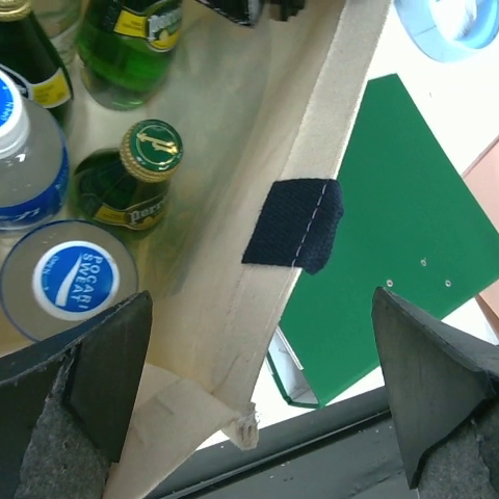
Q1. If the photo were rotated a quarter turn clockwise, would the Chang bottle at (3, 35) end up nearer the top or bottom?
A1. Top.

Q2. Which side of the Chang bottle at (3, 35) needs a block so the green Perrier bottle at (128, 36) can't slide sideways into it, right or left, from the camera's view?
A2. Right.

Q3. Rotating the image by a full turn, which half holds the green Perrier bottle at (128, 36), left or right?
A3. Left.

